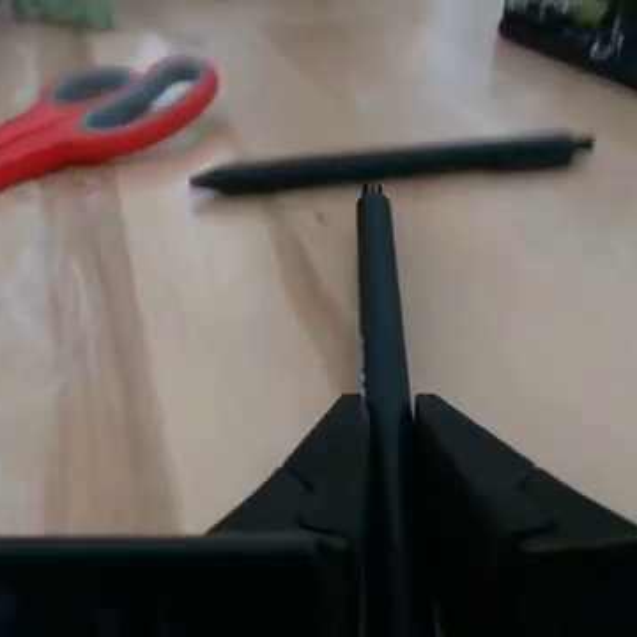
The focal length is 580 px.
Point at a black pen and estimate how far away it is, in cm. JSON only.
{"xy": [545, 151], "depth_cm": 19.9}
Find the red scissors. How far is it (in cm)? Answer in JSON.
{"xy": [92, 121], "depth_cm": 20.3}
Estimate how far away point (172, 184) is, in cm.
18.8
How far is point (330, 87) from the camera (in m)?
0.26
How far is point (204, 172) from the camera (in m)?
0.18
